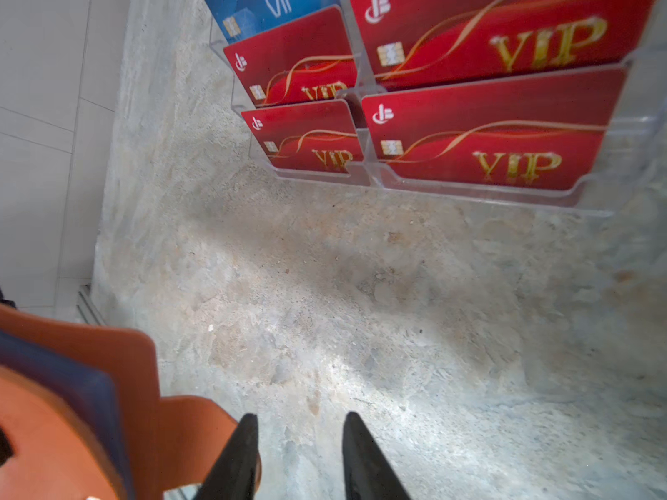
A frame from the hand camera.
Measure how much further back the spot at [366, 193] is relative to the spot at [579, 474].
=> About 65 millimeters further away.
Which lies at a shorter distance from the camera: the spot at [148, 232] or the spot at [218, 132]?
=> That's the spot at [218, 132].
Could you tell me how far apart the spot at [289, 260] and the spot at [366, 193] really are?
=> 77 millimeters
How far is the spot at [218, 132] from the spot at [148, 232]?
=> About 187 millimeters, straight-line.
